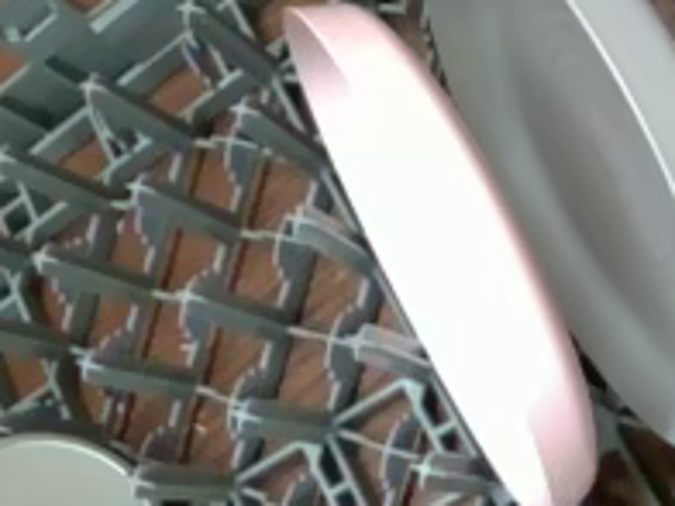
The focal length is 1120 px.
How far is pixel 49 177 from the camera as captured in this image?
0.53 meters

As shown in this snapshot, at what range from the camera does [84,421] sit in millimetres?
528

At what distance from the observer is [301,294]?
1.653 feet

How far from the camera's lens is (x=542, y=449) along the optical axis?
0.30m

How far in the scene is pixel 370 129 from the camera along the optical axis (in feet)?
0.98

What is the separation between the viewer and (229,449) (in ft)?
1.64

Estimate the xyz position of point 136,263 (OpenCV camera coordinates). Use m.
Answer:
(-0.099, 0.006, 0.543)

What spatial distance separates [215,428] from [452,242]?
248 millimetres

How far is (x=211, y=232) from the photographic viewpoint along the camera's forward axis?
20.24 inches

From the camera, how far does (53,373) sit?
21.27 inches

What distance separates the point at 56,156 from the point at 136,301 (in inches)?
3.70

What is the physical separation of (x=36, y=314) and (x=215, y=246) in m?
0.10

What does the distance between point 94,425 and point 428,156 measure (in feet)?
0.97

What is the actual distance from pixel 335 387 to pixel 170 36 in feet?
0.62

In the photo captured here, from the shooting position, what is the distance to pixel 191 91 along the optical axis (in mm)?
550

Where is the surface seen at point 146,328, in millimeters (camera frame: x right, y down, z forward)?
(-92, 37, 531)

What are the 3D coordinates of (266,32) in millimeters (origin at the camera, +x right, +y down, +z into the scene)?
(-34, -102, 539)
